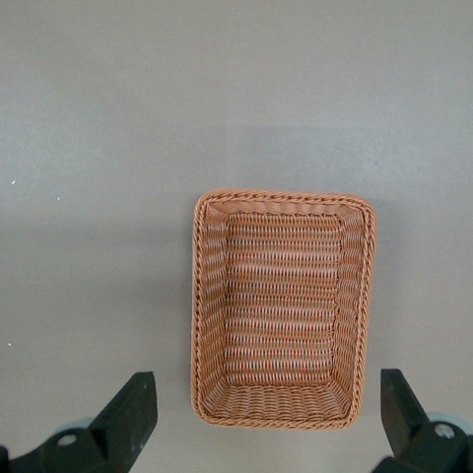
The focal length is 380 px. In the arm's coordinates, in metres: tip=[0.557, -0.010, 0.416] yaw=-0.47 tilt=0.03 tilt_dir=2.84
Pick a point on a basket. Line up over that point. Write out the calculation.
Basket: pixel (284, 258)
Spot straight below the gripper: (291, 245)
Error right in the image ~ -0.011 m
Error up in the image ~ -0.019 m
Image right, in the arm's axes = (cos(yaw), sin(yaw)) = (cos(-0.47), sin(-0.47)) = (0.892, -0.453)
Image up, in the arm's axes = (-sin(yaw), cos(yaw)) = (0.453, 0.892)
Move = error right * image right + error up * image up = -0.011 * (0.892, -0.453) + (-0.019) * (0.453, 0.892) = (-0.018, -0.012) m
Target = tip + move = (0.557, -0.010) + (-0.018, -0.012) = (0.539, -0.022) m
Length of the move = sqrt((-0.018)**2 + (-0.012)**2) = 0.022 m
Lined up before moving (within 0.02 m)? 0.022 >= 0.02, so no
